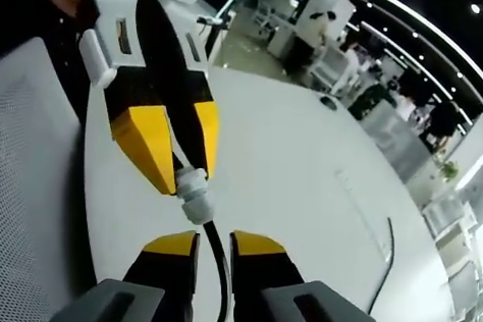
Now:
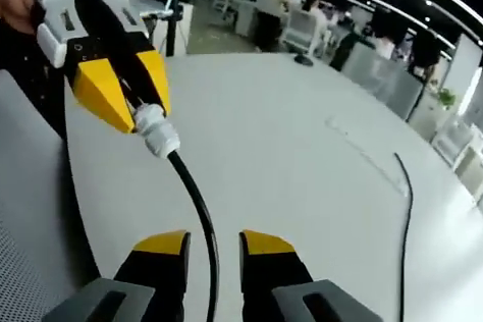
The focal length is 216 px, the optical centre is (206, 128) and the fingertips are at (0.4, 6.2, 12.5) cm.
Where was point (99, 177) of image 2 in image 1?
[112, 178]
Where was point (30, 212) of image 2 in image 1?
[34, 200]
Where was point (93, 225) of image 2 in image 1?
[96, 227]
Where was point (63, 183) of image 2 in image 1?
[72, 173]
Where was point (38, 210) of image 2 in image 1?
[43, 198]
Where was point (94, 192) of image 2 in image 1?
[104, 192]
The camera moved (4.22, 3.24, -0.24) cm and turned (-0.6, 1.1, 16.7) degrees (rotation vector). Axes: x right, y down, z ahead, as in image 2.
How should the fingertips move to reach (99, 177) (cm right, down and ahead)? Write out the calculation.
In image 1: (112, 178)
Lens distortion: too large to triangulate
Estimated depth ≈ 27.5 cm
Right of the camera ≈ -15.2 cm
Down from the camera ≈ 7.0 cm
Offset = (right, down, depth) - fingertips = (-15.2, 7.0, 27.5) - (0.4, 6.2, 12.5) = (-15.6, 0.8, 15.0) cm
Between the fingers? no
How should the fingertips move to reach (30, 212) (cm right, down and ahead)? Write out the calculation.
In image 1: (34, 200)
Lens distortion: too large to triangulate
Estimated depth ≈ 17.4 cm
Right of the camera ≈ -20.6 cm
Down from the camera ≈ 9.8 cm
Offset = (right, down, depth) - fingertips = (-20.6, 9.8, 17.4) - (0.4, 6.2, 12.5) = (-21.0, 3.6, 4.9) cm
Between the fingers? no
